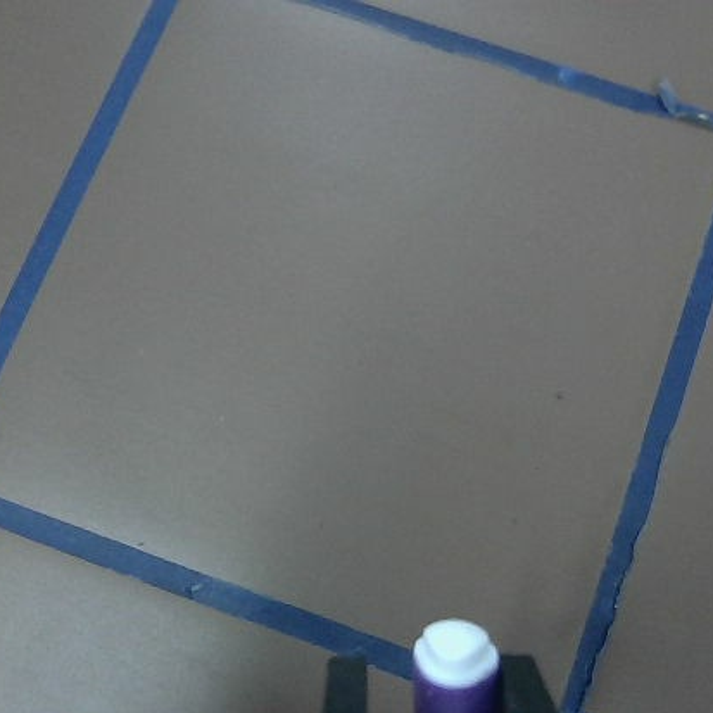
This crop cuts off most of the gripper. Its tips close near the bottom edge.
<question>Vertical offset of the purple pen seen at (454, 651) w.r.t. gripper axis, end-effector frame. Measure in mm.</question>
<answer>14 mm up</answer>
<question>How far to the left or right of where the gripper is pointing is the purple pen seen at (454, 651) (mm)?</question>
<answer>4 mm right</answer>
